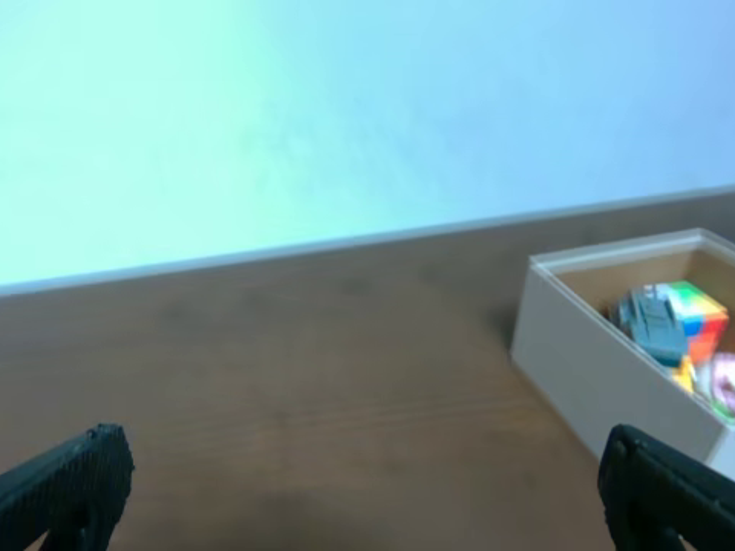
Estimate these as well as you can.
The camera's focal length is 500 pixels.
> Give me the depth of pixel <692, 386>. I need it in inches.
Roughly 14.6 inches.
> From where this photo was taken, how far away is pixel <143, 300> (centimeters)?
Somewhere near 53.0 centimeters.
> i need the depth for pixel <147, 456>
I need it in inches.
That's 14.2 inches.
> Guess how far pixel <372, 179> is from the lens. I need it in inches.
Somewhere near 23.9 inches.
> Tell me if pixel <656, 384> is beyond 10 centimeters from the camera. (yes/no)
Yes
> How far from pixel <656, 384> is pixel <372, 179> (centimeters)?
39.5 centimeters
